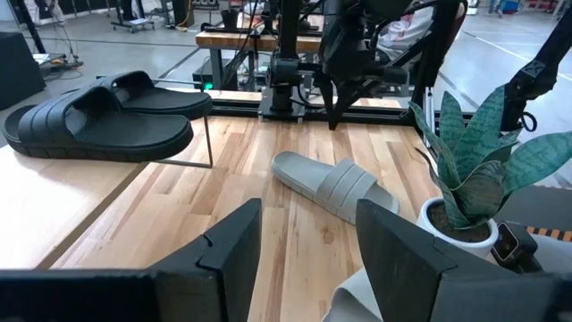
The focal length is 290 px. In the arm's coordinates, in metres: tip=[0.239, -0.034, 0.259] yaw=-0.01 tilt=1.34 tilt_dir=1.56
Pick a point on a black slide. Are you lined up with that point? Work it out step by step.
Black slide: at (76, 126)
Where the gripper would land, going straight down: below the image
Gap right in the image ≈ -0.283 m
Gap up in the image ≈ 0.253 m
Image right, in the arm's axes = (cos(yaw), sin(yaw)) = (cos(-0.01), sin(-0.01)) = (1.000, -0.010)
Image up, in the arm's axes = (-sin(yaw), cos(yaw)) = (0.010, 1.000)
Move = gap right × image right + gap up × image up = -0.283 × (1.000, -0.010) + 0.253 × (0.010, 1.000) = (-0.280, 0.256) m
New position = tip + move = (0.239, -0.034) + (-0.280, 0.256) = (-0.041, 0.222) m
Distance to move = √((-0.280)² + 0.256²) = 0.379 m
Lined up (within 0.02 m)? 0.379 ≥ 0.02, so no
